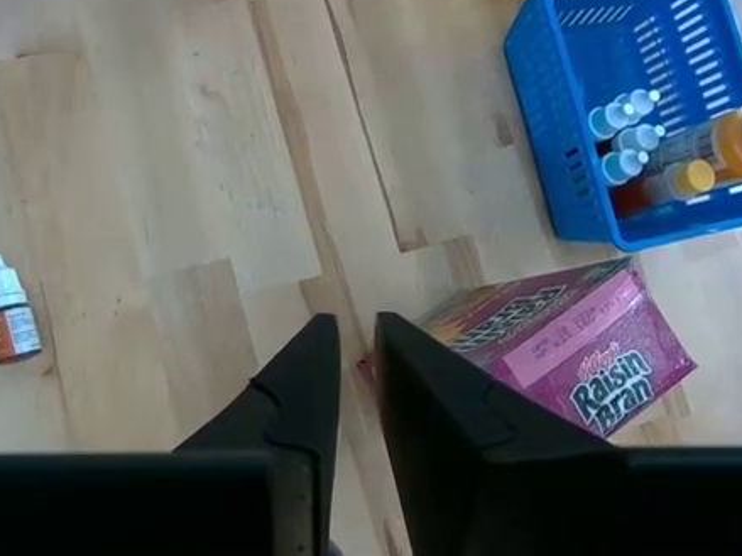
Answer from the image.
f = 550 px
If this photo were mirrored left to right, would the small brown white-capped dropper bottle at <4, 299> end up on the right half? yes
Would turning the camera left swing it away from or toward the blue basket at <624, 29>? away from
